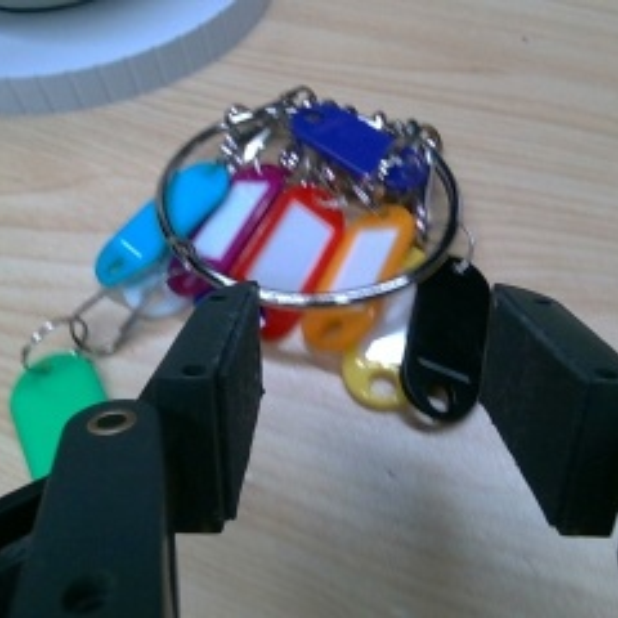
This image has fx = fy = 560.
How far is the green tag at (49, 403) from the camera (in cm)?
12.8
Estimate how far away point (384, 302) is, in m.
0.145
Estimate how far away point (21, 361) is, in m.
0.147
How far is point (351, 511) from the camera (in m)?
0.126
